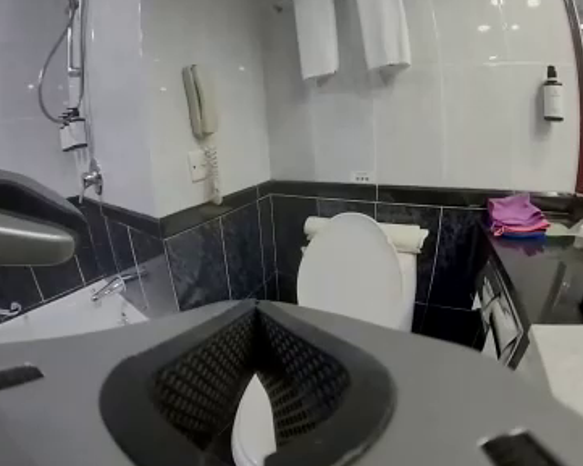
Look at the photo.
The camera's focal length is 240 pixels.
Find the depth of point [173, 274]. Use m. Reply in plain English. -> Measured from the camera, point [173, 274] is 0.681 m away.
Which is nearest the camera out of point [94, 212] and point [167, 308]? Reply in plain English. -> Between point [94, 212] and point [167, 308], the one that comes first in depth is point [167, 308].
At what distance from the camera does point [88, 245] appear, in m? Reply in plain English. -> From the viewpoint of this photo, point [88, 245] is 1.022 m away.
Find the depth of point [349, 129]. Use m. Reply in plain English. -> Along the camera's viewing axis, point [349, 129] is 0.824 m out.
Hey, which is nearer the camera, point [451, 123] or point [312, 81]? Reply in plain English. -> In the comparison between point [451, 123] and point [312, 81], the closer to the camera is point [451, 123].
